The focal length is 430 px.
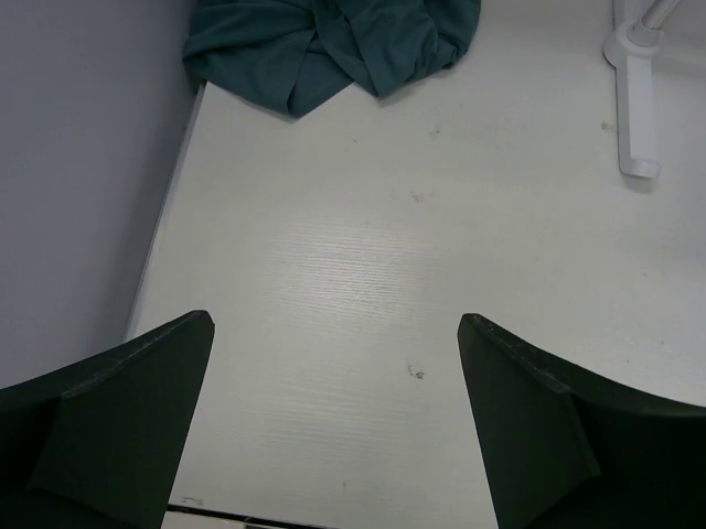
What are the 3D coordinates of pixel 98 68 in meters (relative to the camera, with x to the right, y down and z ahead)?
(-0.233, -0.189, 0.398)

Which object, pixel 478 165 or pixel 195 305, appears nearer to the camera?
pixel 195 305

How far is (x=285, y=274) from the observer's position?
1.466ft

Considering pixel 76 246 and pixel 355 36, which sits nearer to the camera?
pixel 76 246

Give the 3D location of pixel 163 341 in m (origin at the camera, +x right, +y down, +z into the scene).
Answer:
(-0.048, 0.018, 0.111)

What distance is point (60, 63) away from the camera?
13.83 inches

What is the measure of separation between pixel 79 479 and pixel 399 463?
347mm

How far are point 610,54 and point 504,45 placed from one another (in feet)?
0.40

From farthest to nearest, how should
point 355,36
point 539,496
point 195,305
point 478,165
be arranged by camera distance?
point 355,36, point 478,165, point 195,305, point 539,496

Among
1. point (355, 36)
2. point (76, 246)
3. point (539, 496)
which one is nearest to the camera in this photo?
point (539, 496)

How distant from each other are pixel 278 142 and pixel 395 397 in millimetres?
310

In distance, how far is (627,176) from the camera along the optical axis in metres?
0.46

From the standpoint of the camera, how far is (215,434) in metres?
0.40

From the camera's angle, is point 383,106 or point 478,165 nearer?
point 478,165

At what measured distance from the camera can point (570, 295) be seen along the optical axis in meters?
0.42

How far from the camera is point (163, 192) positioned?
52.6 cm

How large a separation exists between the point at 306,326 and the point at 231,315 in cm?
7.8

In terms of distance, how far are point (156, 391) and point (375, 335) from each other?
1.068 ft

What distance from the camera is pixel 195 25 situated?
1.806 feet

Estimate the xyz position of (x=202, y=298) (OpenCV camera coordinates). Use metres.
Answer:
(-0.150, 0.028, 0.443)

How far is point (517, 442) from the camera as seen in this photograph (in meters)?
0.10

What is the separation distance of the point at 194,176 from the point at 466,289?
1.065 ft

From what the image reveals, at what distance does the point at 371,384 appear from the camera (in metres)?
0.41
